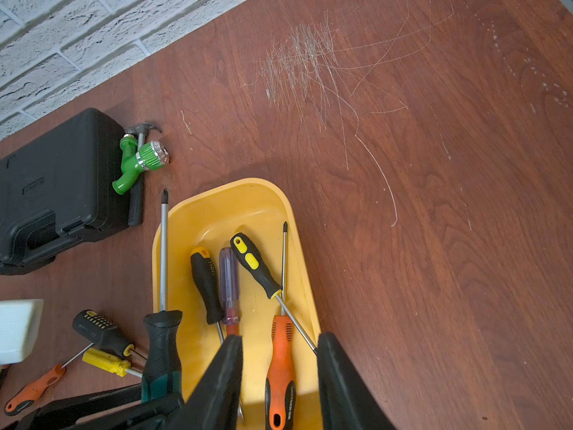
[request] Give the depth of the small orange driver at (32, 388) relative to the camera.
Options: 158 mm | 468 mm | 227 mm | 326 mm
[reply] 326 mm
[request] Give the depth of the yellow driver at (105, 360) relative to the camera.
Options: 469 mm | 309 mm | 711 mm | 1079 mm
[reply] 309 mm
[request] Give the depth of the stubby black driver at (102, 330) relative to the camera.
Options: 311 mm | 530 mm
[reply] 311 mm
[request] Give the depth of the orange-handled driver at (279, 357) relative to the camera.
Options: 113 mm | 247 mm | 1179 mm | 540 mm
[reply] 247 mm
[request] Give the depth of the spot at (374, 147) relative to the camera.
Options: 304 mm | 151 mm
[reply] 304 mm
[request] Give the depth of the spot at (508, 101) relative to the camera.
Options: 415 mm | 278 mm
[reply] 278 mm
